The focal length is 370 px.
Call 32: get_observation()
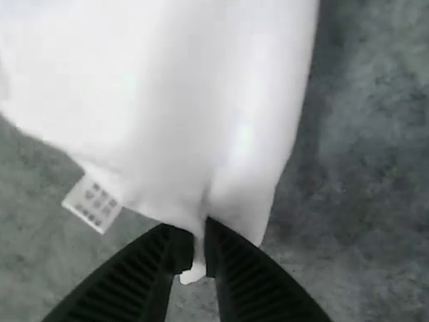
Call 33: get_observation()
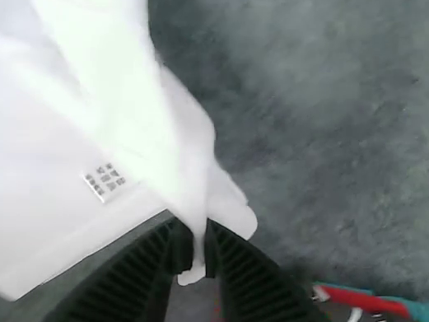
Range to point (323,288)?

28.4 cm

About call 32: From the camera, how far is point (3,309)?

17.6 cm

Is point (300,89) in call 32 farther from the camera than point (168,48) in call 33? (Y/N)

N

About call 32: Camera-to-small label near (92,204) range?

13.0 cm

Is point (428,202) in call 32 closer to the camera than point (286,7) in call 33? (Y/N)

Y

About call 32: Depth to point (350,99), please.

9.7 cm

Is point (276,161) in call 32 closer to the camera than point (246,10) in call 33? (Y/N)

Y

